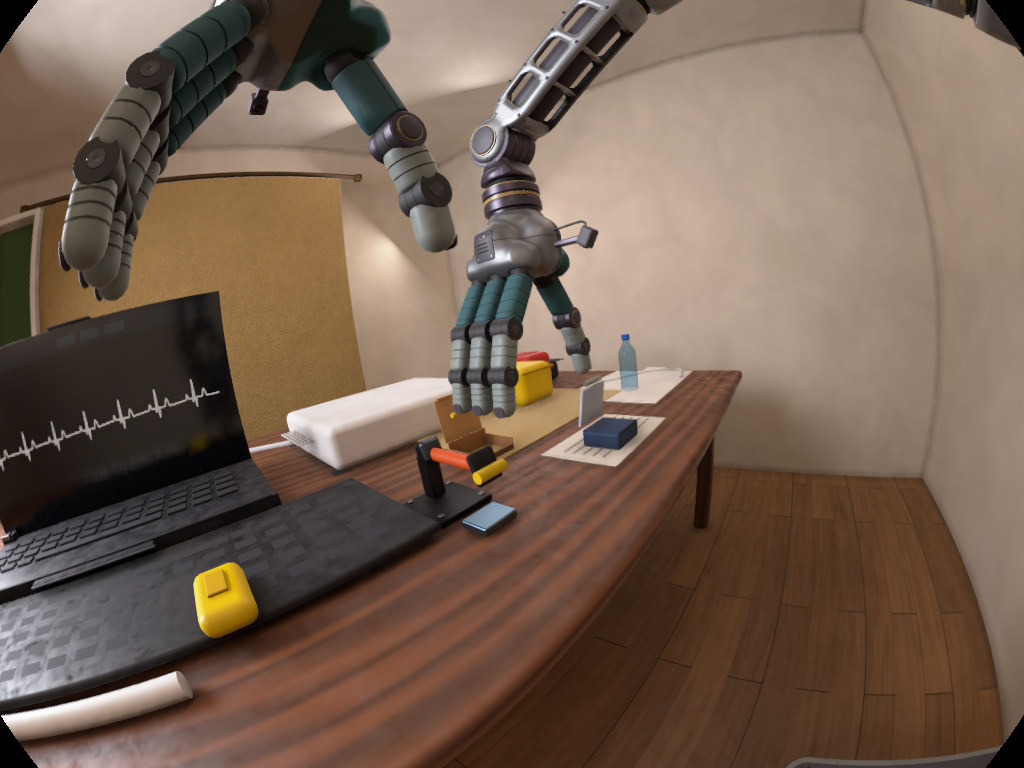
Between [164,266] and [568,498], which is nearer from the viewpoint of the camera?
[568,498]

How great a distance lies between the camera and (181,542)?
48.4 centimetres

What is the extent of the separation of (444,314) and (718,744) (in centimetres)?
336.1

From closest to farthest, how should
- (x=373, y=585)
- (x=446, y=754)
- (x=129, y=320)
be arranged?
(x=446, y=754) → (x=373, y=585) → (x=129, y=320)

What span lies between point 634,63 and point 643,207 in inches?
40.89

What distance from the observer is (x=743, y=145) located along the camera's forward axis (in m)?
1.507

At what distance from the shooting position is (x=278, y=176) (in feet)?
6.570

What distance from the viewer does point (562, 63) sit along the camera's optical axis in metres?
0.335

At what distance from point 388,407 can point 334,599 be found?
2.276 feet

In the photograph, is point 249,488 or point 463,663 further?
point 249,488

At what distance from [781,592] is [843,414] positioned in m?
1.189

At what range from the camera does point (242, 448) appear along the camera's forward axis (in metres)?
0.915

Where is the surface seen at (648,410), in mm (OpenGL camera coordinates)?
(427, -83, -1095)

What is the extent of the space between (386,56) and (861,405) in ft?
10.805

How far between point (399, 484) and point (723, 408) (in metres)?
0.944

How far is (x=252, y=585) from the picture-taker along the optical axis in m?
0.390

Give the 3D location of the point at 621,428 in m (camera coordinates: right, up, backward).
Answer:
(0.261, -0.106, -0.844)

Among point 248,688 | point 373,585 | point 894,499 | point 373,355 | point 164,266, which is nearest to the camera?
point 248,688

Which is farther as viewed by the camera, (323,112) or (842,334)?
(323,112)

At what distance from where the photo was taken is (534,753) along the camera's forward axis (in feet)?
2.047

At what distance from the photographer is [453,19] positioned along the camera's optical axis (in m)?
1.183

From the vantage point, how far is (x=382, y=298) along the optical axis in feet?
9.087

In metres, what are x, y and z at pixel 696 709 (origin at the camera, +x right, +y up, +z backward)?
(0.519, -0.915, -0.649)
